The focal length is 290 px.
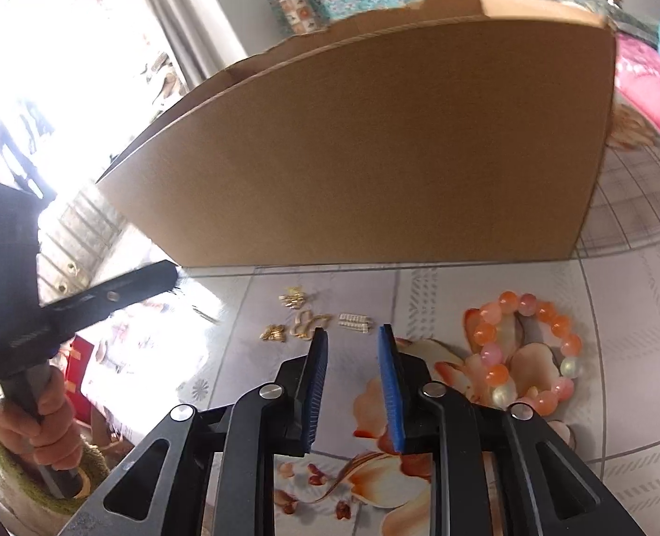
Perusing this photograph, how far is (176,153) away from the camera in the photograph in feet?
0.381

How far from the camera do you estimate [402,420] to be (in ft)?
0.231

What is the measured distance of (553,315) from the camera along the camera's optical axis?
95mm

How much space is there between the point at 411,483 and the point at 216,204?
0.540 ft

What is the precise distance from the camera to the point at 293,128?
94mm

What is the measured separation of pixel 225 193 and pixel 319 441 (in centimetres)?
12.8

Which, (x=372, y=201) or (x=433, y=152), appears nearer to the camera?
(x=433, y=152)

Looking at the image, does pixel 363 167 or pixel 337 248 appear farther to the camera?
pixel 337 248

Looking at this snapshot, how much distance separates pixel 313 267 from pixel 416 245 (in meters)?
0.068

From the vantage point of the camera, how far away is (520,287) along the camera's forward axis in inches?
4.57

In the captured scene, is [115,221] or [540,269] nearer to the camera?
[540,269]

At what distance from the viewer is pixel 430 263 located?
0.145 meters

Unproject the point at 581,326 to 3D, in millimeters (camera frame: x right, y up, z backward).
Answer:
(112, -27, -90)

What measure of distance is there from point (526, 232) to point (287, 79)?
114 millimetres

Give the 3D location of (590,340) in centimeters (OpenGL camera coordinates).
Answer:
(11.3, -3.2, -8.5)

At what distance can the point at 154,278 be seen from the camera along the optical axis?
0.446 ft

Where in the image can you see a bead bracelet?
[524,349]

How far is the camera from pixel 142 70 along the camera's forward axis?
4.877 ft

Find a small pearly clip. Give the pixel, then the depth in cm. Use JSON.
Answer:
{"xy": [355, 325], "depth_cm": 14.3}
